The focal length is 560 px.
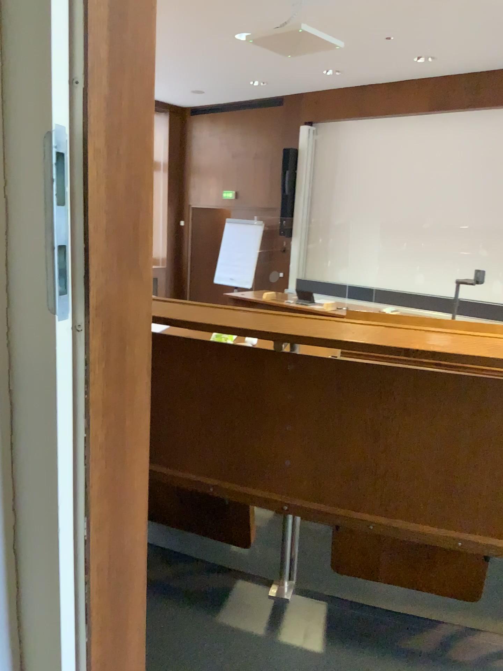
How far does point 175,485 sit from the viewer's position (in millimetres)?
1612

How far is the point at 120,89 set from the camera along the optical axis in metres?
0.50

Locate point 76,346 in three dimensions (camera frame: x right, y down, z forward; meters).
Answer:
(-0.16, 0.02, 0.50)

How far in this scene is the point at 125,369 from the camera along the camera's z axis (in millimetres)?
573

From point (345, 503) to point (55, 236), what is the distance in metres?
1.17

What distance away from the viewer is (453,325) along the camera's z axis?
1.19m

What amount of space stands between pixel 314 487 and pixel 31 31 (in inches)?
49.0

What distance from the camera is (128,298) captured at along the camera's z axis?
56 cm

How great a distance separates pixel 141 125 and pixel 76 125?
0.07m

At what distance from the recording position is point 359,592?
184cm

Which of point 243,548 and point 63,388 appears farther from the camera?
point 243,548

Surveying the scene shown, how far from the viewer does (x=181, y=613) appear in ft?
4.66

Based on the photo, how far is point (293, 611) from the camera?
1480 mm

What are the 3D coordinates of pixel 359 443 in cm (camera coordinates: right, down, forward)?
(27, 28, 138)

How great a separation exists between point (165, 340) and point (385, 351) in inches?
23.5

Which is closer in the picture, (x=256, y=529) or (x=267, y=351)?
(x=267, y=351)

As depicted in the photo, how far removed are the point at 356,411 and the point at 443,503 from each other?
0.30 m

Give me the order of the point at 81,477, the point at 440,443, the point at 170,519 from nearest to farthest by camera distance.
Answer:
the point at 81,477
the point at 440,443
the point at 170,519

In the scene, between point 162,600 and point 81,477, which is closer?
point 81,477

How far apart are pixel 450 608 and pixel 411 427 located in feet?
1.94

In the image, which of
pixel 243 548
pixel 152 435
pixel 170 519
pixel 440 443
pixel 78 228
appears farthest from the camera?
pixel 243 548

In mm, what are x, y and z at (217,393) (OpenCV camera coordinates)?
(-88, 173, 1490)

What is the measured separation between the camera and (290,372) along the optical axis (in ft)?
4.58
